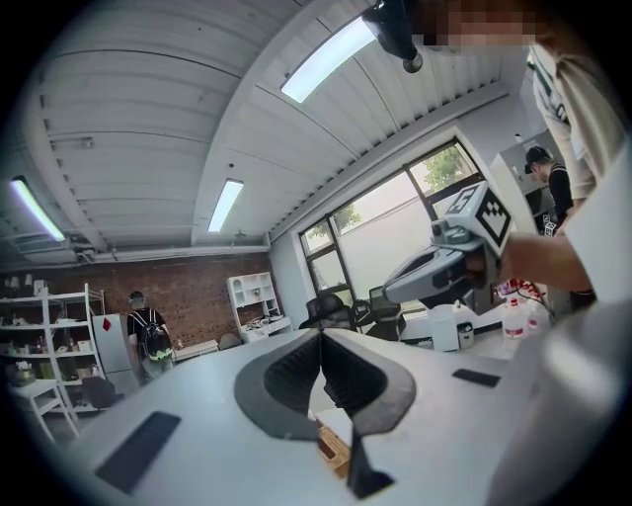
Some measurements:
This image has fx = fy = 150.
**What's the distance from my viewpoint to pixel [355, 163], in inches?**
84.0 in.

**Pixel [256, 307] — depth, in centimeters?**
334.2 cm.

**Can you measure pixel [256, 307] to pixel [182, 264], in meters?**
1.944 m.

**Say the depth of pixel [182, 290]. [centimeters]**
236.6 cm.

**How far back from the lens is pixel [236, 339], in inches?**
104.7 in.

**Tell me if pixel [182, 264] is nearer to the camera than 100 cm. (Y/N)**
N.

